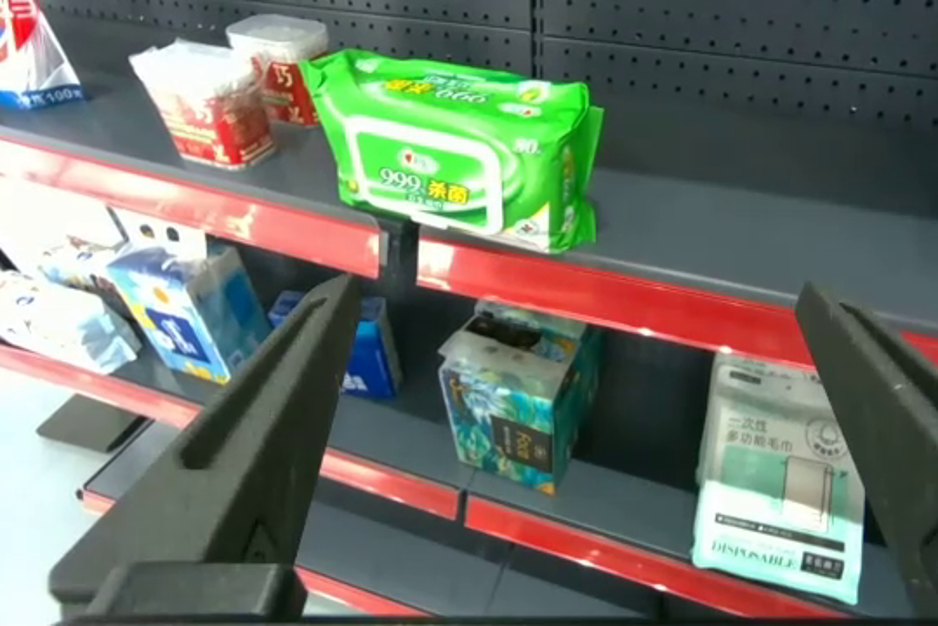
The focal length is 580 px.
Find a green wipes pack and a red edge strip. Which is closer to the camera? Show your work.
Green wipes pack: at (464, 141), depth ≈ 35.7 cm
Red edge strip: at (353, 597), depth ≈ 96.9 cm
Comparison: 35.7 < 96.9
Closer: green wipes pack
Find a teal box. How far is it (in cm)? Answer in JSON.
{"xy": [190, 298], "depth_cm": 72.2}
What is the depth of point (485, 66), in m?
0.646
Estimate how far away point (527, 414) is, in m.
0.604
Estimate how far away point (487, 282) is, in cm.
42.9
